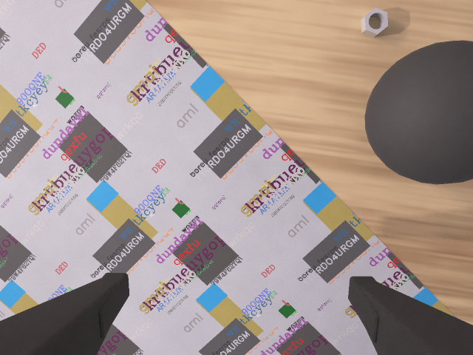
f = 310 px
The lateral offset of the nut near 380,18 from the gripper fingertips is 63 mm to the right.
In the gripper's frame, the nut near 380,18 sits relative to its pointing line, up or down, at 101 mm up.
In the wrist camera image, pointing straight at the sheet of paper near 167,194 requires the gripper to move up.
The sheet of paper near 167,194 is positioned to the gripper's left.
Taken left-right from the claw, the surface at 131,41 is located 50 mm to the left.
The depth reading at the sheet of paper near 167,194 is 155 mm.
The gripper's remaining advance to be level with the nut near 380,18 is 48 mm.
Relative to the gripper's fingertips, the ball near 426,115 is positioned 60 mm to the right, 60 mm up and 2 mm forward.
